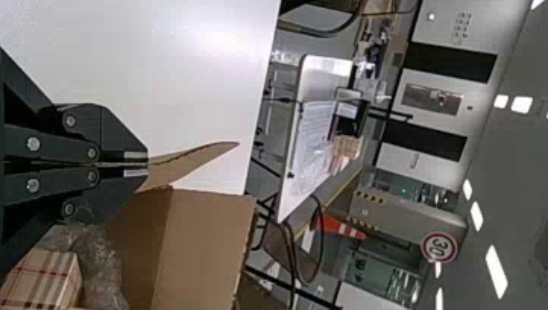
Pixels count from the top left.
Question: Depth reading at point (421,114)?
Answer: Roughly 9.73 m.

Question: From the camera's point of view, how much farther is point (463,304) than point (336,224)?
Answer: Roughly 0.87 m.

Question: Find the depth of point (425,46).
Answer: Roughly 9.31 m.

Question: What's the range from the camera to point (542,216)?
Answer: Roughly 3.90 m.

